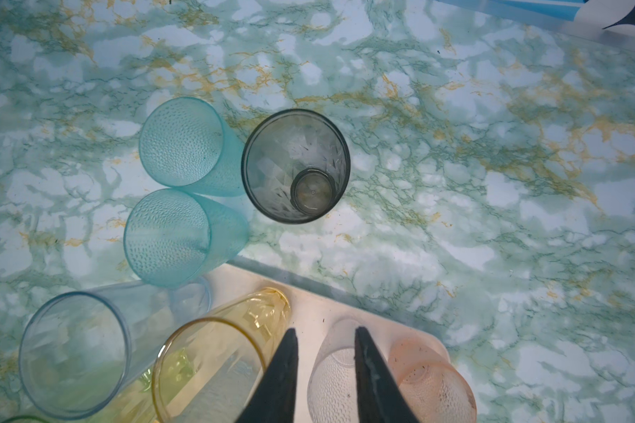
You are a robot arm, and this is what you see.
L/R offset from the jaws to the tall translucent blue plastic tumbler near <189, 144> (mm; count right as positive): -119
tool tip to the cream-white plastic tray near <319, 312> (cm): 22
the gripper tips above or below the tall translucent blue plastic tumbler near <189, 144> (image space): below
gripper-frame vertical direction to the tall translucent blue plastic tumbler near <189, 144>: up
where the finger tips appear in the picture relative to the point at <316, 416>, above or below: above
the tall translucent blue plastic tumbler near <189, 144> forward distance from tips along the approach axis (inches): 6
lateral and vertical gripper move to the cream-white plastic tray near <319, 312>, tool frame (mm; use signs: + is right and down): [-5, 161]
